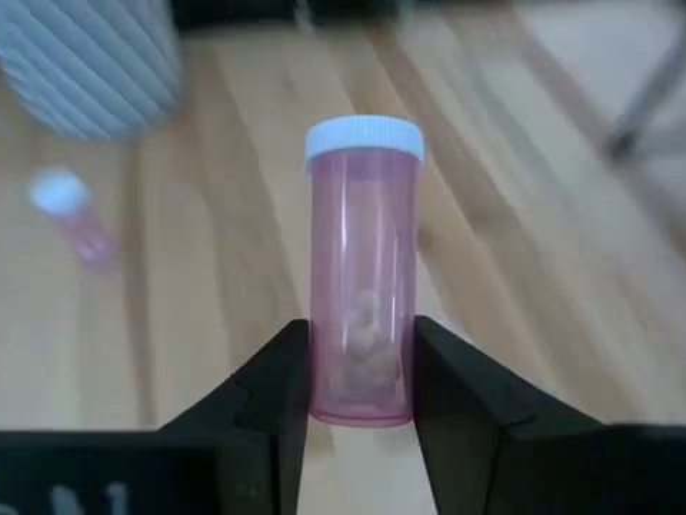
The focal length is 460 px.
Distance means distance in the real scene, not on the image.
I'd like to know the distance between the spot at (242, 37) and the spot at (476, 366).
0.454 m
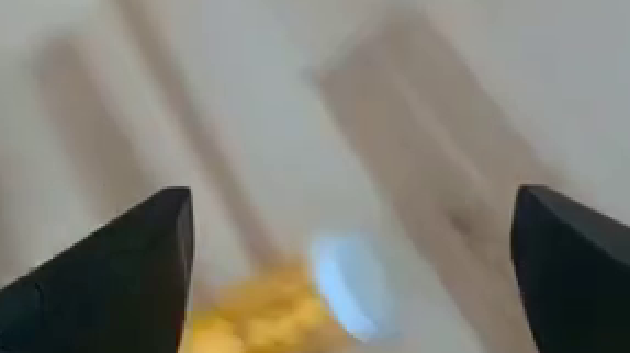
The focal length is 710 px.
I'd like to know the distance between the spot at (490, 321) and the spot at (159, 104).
0.119 m
